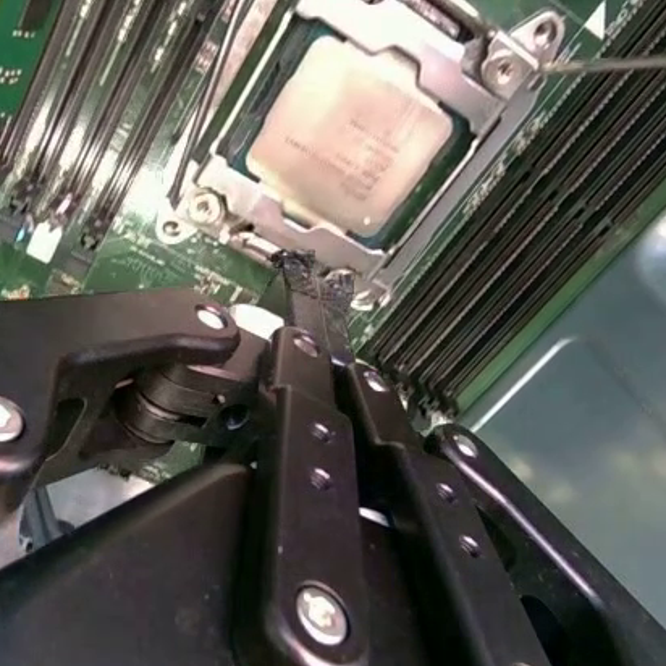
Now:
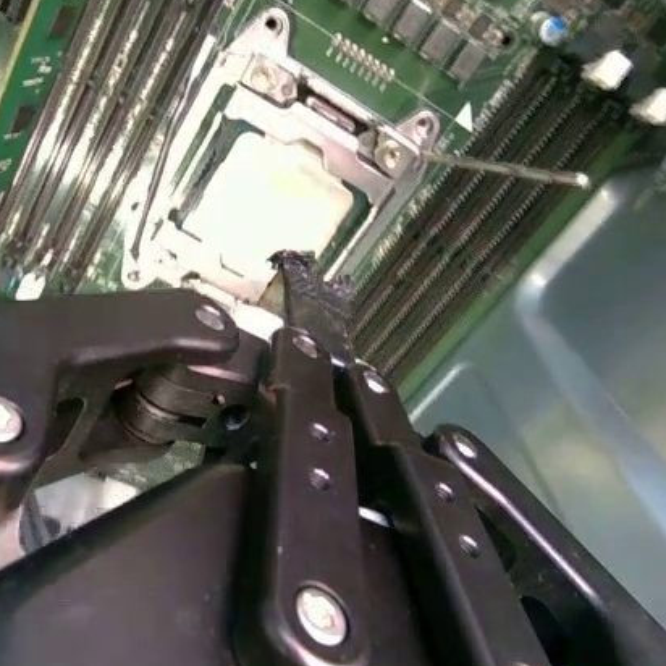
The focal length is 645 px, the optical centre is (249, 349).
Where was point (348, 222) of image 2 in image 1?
[443, 157]
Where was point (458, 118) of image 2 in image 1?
[588, 23]
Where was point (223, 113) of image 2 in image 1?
[294, 11]
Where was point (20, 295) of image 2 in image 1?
[32, 248]
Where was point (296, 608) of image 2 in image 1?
on the gripper
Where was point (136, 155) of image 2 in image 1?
[180, 69]
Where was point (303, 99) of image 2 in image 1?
out of view
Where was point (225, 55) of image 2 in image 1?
out of view
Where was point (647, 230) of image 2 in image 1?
out of view
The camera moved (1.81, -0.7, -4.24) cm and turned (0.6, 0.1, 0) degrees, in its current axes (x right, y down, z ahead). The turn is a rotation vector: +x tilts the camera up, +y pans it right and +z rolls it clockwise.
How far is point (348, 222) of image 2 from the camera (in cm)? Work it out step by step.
Same point in image 1: (443, 157)
Lens distortion: small
With the camera's turn undone = (443, 157) rotated by (-0.6, -0.1, 0) degrees = (441, 164)
Shift in x = 441 - 348 = 93 px
Pixels from centre = 441 - 249 = 192 px
Depth = (focal length * move right - pixels from centre * move ahead) / shift = (645 * 1.81 - 192 * (-4.24)) / 93 = (1167.45 - (-814.08)) / 93 = 1981.53 / 93 = 21.3 cm
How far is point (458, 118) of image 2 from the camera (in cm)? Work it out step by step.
Same point in image 1: (588, 23)
Lens distortion: small
With the camera's turn undone = (588, 23) rotated by (-0.6, -0.1, 0) degrees = (585, 32)
Shift in x = 585 - 458 = 127 px
Pixels from centre = 585 - 249 = 336 px
Depth = (focal length * move right - pixels from centre * move ahead) / shift = (645 * 1.81 - 336 * (-4.24)) / 127 = (1167.45 - (-1424.64)) / 127 = 2592.09 / 127 = 20.4 cm
